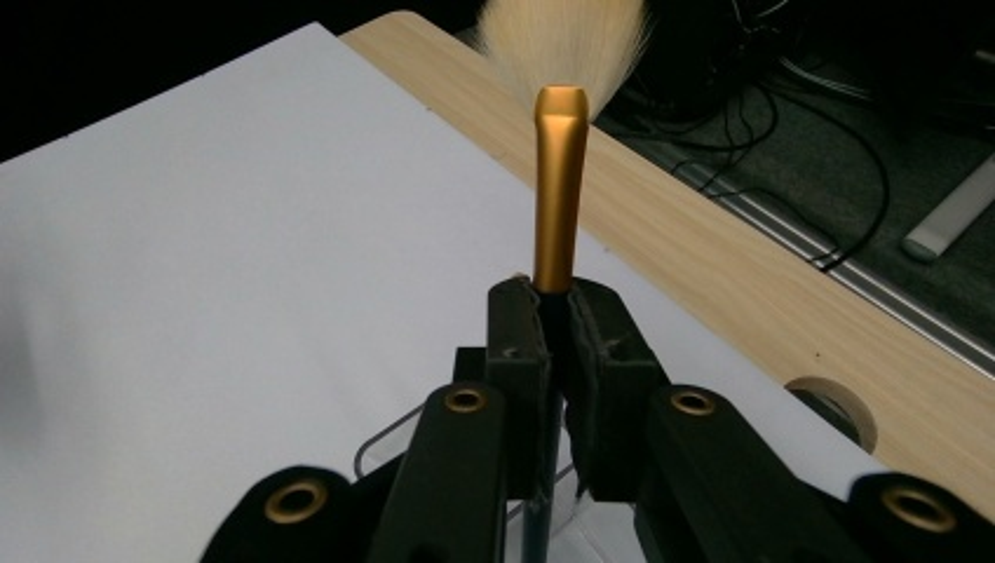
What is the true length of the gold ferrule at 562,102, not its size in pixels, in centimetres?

roughly 3.7 centimetres

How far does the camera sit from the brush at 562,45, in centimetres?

roughly 8.5 centimetres

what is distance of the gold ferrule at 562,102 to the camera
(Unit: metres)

roughly 0.084 metres

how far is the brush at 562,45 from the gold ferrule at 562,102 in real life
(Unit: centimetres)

roughly 1.0 centimetres

